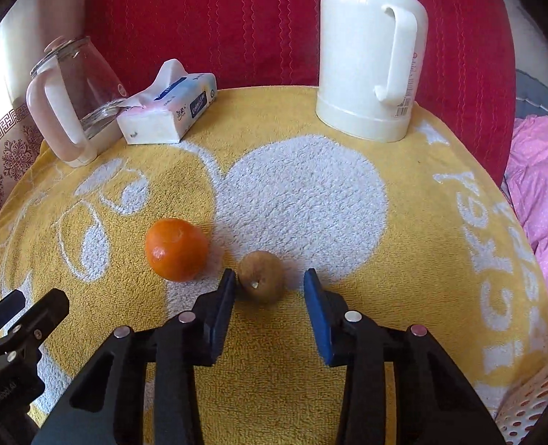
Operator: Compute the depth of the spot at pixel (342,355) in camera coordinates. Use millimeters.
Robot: approximately 63 mm
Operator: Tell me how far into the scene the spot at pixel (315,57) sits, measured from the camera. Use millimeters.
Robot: approximately 485 mm
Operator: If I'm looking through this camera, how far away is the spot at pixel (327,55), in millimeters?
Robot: approximately 188 mm
